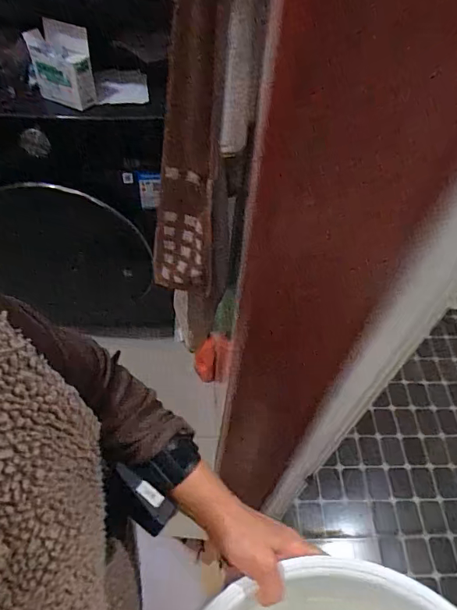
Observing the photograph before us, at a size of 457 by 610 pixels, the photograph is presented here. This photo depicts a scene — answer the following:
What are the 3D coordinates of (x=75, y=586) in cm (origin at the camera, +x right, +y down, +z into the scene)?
(-8.6, 15.8, 24.4)

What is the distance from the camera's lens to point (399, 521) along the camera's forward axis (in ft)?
3.99

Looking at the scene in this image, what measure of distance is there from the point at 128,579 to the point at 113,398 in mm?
182

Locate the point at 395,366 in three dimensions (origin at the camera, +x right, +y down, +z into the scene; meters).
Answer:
(0.186, 0.068, 0.483)

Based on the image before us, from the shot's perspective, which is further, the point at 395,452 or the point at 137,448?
the point at 395,452

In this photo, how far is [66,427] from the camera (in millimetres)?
255

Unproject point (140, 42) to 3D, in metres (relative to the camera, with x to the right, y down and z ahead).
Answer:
(-0.191, -0.572, 0.948)

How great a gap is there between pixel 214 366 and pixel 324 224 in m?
0.91

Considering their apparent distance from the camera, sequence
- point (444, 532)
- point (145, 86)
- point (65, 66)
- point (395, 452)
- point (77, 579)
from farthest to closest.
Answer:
point (395, 452)
point (444, 532)
point (145, 86)
point (65, 66)
point (77, 579)

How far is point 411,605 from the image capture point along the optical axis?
0.40 m

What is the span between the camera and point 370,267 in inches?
22.82

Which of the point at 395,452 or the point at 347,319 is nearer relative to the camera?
the point at 347,319

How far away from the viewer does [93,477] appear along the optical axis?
28.3 centimetres

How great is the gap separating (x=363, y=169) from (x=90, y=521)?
0.36 m

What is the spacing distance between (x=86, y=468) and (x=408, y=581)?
32.0 cm

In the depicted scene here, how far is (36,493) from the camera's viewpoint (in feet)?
0.75

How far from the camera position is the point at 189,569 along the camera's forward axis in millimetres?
697

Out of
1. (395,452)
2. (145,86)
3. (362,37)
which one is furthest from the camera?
(395,452)

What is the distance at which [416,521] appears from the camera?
48.07 inches

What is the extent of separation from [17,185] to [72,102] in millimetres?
229

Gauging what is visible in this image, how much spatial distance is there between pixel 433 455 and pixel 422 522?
0.658ft

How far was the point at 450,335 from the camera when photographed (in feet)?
5.12
